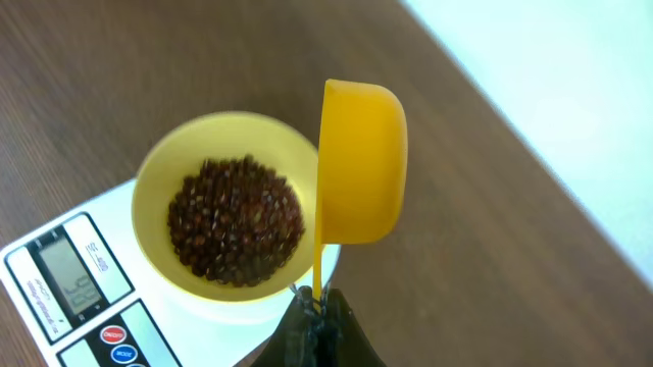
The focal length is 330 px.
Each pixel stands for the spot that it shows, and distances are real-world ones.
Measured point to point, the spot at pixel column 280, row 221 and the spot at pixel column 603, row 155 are 35 centimetres apart.
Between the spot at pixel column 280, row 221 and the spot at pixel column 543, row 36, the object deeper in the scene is the spot at pixel column 543, row 36.
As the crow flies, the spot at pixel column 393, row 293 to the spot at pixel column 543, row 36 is 30 centimetres.
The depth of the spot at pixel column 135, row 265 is 23 centimetres.
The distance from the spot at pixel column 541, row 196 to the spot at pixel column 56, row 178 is 48 centimetres.
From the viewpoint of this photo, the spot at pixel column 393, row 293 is 29 centimetres away.
